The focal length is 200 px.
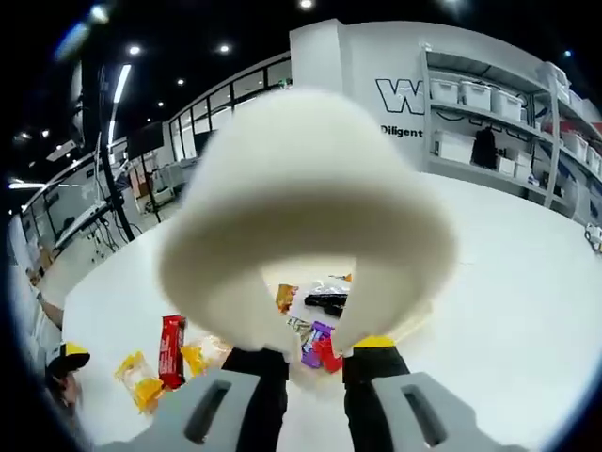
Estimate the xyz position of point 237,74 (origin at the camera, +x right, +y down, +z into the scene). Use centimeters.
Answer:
(-147.7, -319.0, 278.6)

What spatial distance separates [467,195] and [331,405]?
0.68 metres

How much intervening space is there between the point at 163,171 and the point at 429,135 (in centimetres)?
487.6

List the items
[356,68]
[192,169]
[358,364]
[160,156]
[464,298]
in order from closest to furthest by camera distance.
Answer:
1. [358,364]
2. [464,298]
3. [356,68]
4. [192,169]
5. [160,156]

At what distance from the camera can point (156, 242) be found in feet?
1.27

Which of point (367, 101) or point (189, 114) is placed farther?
point (189, 114)

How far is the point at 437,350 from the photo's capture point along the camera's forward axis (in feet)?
0.47

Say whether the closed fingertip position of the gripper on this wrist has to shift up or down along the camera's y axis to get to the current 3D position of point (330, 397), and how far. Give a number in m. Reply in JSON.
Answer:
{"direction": "down", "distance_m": 0.081}

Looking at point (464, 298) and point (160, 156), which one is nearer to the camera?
point (464, 298)

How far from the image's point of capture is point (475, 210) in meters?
0.40

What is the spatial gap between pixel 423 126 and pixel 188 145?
551.4 cm

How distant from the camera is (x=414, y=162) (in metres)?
2.05

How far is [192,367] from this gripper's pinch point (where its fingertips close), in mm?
145

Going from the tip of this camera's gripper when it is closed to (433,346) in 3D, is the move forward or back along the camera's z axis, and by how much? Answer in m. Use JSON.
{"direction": "forward", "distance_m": 0.022}

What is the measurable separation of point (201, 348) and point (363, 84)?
2674mm

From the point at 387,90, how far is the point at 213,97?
3804 millimetres

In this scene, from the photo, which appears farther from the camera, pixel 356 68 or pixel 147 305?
pixel 356 68

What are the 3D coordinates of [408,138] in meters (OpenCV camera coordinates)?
(1.144, -1.135, 1.945)

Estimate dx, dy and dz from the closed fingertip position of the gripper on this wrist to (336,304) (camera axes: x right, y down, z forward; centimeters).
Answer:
(1.4, 1.6, 6.6)

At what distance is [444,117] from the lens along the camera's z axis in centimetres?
157.5

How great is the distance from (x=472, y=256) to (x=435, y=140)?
1981 millimetres

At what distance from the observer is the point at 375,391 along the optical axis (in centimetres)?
4.8

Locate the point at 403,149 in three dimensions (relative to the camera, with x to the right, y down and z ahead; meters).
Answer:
(1.095, -1.030, 2.046)

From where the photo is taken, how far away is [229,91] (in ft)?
10.10

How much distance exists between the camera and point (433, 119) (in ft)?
5.33

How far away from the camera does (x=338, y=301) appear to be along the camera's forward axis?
19.6cm

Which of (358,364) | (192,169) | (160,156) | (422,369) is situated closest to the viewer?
(358,364)
